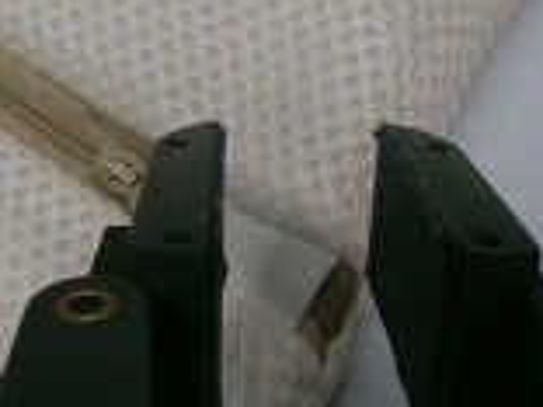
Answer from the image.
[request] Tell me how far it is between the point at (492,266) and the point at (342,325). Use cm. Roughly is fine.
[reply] 4 cm
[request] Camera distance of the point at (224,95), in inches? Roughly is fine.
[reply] 5 in
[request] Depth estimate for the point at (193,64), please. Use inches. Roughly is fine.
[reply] 5 in
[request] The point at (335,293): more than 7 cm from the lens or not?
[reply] Yep
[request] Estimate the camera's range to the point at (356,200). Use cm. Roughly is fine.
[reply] 12 cm
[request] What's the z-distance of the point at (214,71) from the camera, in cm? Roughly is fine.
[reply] 13 cm
